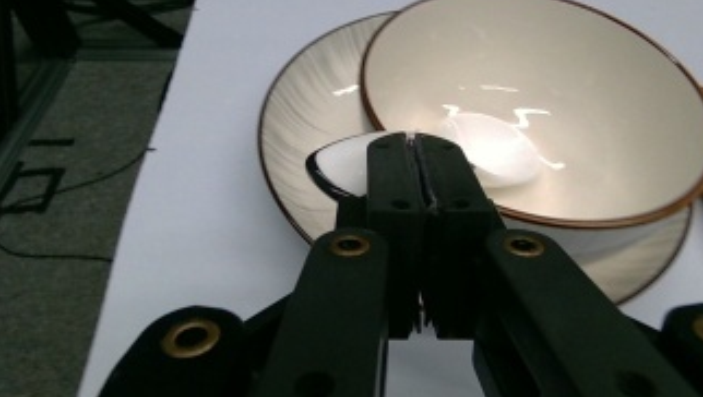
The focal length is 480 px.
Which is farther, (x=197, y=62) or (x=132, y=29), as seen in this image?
(x=132, y=29)

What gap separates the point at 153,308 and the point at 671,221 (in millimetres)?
195

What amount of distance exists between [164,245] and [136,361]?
5.73 inches

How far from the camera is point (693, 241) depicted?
0.651 feet

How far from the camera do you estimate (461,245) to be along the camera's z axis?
0.084m

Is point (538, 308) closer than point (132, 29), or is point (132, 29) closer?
point (538, 308)

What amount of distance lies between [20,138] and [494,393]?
1298 millimetres

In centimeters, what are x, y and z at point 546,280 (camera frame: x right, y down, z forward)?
(2.8, 1.2, 6.7)

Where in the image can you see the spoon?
(485, 147)

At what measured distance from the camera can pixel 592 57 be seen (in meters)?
0.177

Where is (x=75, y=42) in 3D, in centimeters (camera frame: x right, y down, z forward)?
(-73.2, -41.6, 127.8)

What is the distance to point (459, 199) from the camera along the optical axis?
3.40 inches

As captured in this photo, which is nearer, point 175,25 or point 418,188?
point 418,188

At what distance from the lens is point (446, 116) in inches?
7.30

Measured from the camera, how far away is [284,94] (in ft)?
0.701

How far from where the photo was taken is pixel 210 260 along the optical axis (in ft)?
0.630

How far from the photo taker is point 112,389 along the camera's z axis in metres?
0.055

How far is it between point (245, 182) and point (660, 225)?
169 mm
